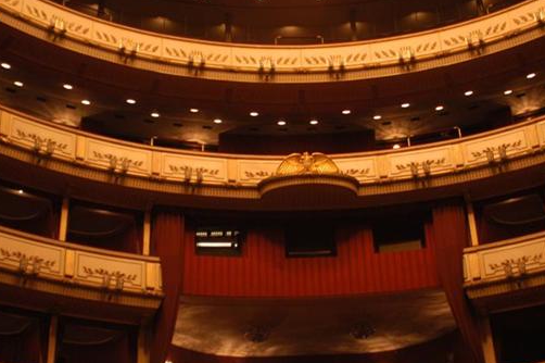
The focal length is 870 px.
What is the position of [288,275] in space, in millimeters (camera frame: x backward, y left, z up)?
(-22592, -408, -2432)

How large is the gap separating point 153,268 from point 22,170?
3915 millimetres

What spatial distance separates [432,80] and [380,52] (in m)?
1.88

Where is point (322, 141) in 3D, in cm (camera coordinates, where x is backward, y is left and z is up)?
(-2606, -151, 118)

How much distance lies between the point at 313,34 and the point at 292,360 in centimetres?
1068

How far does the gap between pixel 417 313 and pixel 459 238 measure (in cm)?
231

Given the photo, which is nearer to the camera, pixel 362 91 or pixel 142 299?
pixel 142 299

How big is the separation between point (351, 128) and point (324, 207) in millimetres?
3789

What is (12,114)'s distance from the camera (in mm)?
21052

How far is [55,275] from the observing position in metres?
19.9

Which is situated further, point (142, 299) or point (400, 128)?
point (400, 128)

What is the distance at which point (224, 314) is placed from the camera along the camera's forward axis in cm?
2256

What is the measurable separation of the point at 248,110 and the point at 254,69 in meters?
1.20

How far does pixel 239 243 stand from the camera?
23.6 metres

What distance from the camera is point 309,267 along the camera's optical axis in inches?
891

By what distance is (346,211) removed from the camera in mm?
23534

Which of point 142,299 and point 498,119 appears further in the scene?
point 498,119

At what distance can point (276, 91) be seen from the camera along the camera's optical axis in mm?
24424

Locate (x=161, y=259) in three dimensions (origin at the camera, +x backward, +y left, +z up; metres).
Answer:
(-21.77, 2.76, -1.93)

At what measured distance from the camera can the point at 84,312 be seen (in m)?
20.7

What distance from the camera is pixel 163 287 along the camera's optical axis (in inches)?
838
